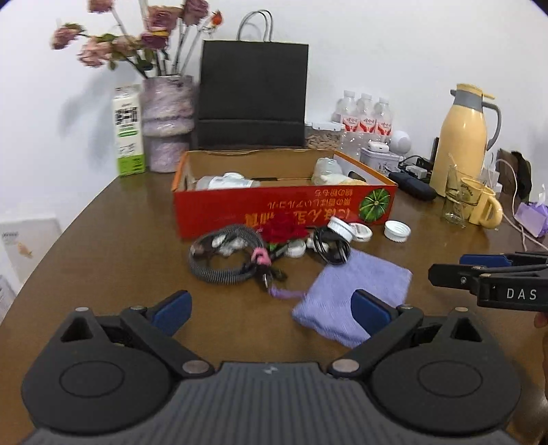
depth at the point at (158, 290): 9.5 in
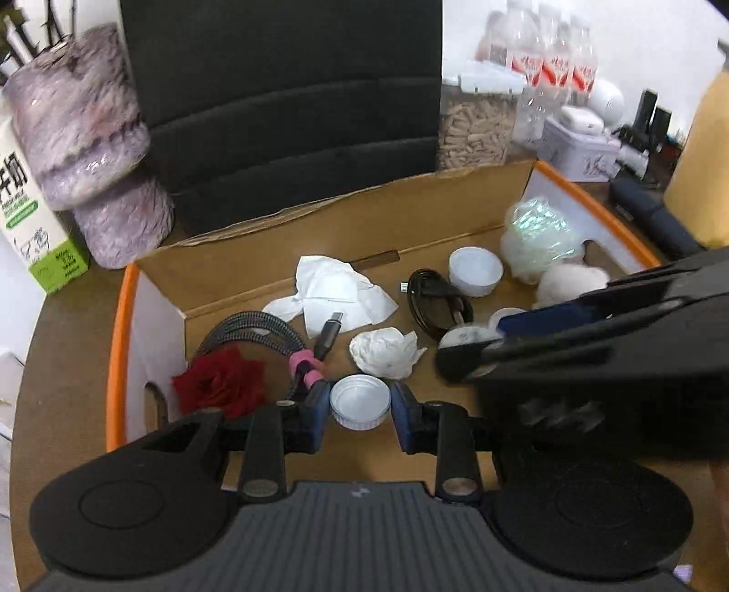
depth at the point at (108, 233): 10.2 in
